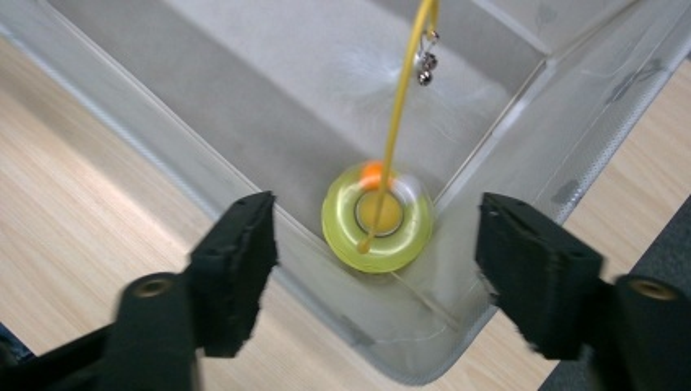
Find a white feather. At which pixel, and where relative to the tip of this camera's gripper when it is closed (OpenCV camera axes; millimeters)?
(383,69), offset (28, -128, 220)

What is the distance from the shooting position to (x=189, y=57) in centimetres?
34.3

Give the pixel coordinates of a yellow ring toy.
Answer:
[377, 215]

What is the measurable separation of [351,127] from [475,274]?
20.4cm

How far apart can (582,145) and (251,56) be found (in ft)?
0.958

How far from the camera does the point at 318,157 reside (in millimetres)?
329

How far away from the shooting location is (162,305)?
0.062 meters

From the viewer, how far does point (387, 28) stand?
0.335 metres

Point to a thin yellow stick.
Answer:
(400,100)

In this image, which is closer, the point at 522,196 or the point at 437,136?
the point at 522,196

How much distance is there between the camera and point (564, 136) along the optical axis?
0.581 ft

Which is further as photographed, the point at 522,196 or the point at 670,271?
the point at 670,271

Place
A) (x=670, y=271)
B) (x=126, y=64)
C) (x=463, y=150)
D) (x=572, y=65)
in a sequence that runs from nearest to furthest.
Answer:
(x=572, y=65) < (x=463, y=150) < (x=126, y=64) < (x=670, y=271)

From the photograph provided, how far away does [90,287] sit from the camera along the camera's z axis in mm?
336

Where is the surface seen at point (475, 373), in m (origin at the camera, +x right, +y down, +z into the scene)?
(0.116, 0.157, 0.312)

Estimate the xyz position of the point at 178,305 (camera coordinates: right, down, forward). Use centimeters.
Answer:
(-2.9, 1.9, 6.2)

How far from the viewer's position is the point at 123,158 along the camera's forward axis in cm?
34.5

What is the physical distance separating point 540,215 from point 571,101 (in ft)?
0.515

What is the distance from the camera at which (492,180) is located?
241 millimetres

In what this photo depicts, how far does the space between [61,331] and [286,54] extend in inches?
13.41
